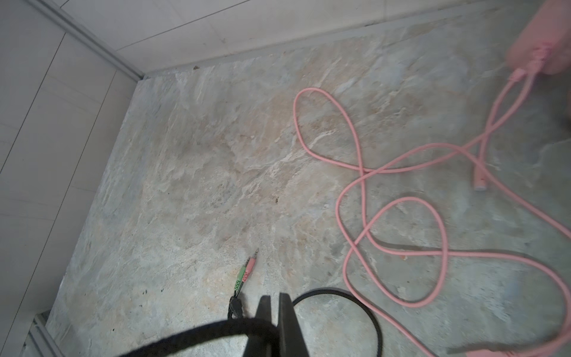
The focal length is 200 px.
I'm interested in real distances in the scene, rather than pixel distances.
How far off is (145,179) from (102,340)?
1.092ft

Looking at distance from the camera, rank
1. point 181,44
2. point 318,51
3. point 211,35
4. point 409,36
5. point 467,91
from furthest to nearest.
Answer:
point 181,44 > point 211,35 > point 318,51 > point 409,36 > point 467,91

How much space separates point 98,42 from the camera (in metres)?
0.575

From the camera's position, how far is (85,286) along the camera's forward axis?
49.7cm

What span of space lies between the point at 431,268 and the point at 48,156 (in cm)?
86.6

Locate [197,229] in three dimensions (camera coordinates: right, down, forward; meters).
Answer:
(-0.147, 0.066, 0.377)

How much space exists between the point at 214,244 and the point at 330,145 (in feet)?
0.803

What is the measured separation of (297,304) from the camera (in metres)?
0.266

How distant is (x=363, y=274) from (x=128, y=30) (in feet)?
2.380

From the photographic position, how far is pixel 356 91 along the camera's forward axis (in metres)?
0.301

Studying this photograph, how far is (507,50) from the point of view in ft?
0.757

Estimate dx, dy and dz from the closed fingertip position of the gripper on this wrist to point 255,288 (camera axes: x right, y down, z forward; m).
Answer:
(-0.028, 0.083, 0.203)

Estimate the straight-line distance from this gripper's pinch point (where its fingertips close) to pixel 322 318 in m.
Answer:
0.191

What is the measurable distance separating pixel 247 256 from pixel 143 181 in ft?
1.149

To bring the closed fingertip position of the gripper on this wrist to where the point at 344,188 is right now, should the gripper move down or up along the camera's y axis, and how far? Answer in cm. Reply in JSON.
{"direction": "up", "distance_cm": 5.4}

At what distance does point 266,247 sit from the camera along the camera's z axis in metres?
0.305

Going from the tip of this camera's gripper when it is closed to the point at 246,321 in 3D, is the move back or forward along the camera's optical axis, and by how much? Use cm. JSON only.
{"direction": "back", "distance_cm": 2.5}

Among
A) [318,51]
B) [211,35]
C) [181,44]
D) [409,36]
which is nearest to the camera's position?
[409,36]

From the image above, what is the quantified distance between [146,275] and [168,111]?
0.370 meters

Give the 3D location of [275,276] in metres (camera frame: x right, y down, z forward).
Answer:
(0.001, 0.114, 0.288)

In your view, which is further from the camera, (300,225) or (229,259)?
(229,259)

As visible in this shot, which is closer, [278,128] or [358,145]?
[358,145]

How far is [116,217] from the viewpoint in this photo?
0.508 m

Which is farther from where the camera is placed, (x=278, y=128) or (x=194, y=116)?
(x=194, y=116)

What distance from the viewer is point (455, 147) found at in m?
0.229

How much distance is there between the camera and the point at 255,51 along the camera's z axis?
0.428 meters

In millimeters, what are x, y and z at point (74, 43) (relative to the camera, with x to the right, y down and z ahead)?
(-550, -384, 553)
